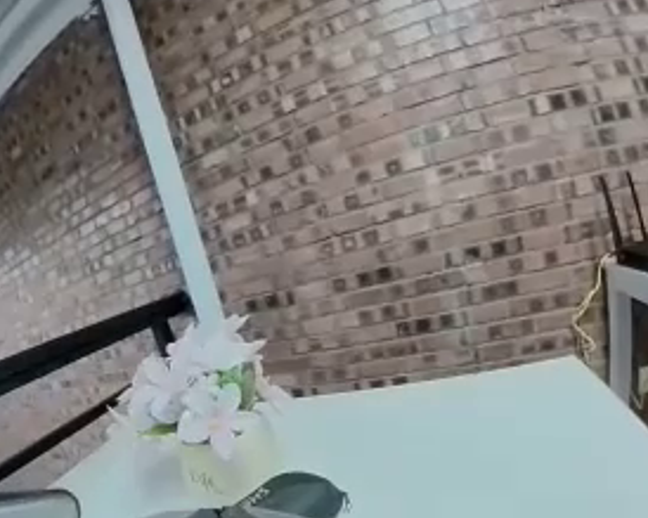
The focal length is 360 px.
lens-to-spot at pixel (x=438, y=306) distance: 112.3 cm
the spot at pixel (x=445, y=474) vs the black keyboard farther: black keyboard not found
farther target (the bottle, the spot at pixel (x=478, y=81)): can't see any bottle
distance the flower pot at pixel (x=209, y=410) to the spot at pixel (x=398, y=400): 32.1 cm
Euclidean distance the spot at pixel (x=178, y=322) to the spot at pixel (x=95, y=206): 66.6 cm
